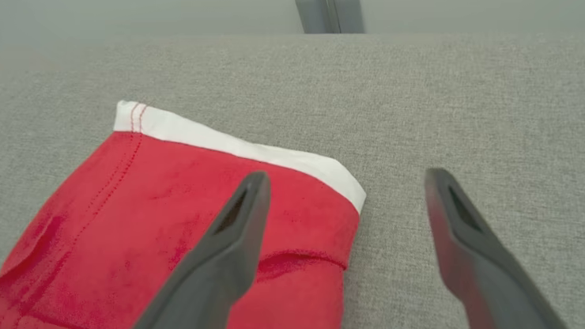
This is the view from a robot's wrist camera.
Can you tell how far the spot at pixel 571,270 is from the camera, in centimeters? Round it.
Roughly 17 centimeters.

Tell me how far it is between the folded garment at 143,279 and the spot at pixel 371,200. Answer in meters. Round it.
They're about 0.12 meters apart.

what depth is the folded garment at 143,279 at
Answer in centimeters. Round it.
About 17 centimeters from the camera.

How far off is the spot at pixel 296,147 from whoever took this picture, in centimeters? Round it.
That's 26 centimeters.

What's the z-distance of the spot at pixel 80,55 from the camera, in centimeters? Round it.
43 centimeters or so.

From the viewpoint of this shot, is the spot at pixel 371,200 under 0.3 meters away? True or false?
true

